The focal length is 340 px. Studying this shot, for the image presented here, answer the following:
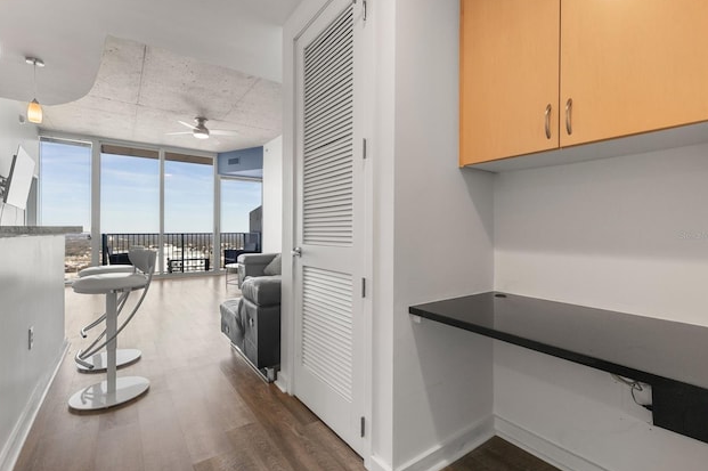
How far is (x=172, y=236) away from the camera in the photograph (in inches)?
299

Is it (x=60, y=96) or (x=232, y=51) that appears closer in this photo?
(x=232, y=51)

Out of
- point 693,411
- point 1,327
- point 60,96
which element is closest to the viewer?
point 693,411

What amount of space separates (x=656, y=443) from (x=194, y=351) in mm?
3201

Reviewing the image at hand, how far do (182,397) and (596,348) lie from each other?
2.39 metres

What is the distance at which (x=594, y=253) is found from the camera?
5.07 feet

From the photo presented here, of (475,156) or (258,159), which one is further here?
(258,159)

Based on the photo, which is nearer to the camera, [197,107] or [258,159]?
[197,107]

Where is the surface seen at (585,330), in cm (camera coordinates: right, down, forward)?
(83, 34, 121)

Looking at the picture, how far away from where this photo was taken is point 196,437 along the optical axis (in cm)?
185

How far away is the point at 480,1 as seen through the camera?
1.60m

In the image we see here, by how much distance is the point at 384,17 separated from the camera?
152 centimetres

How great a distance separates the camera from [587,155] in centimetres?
146

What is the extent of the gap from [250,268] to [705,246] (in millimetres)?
4948

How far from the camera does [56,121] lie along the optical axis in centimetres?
572

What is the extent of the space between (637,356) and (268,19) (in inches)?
106

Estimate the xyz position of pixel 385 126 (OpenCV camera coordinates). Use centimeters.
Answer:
(14, -49, 151)

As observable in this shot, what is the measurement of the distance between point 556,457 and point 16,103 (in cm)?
715

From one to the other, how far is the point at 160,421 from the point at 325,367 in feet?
3.41

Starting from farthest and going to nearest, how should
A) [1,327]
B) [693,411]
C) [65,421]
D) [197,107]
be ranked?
1. [197,107]
2. [65,421]
3. [1,327]
4. [693,411]

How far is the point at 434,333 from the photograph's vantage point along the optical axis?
1.63 meters

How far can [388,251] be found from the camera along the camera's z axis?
149 cm

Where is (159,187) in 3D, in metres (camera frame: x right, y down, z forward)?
(-4.23, -1.04, 7.37)
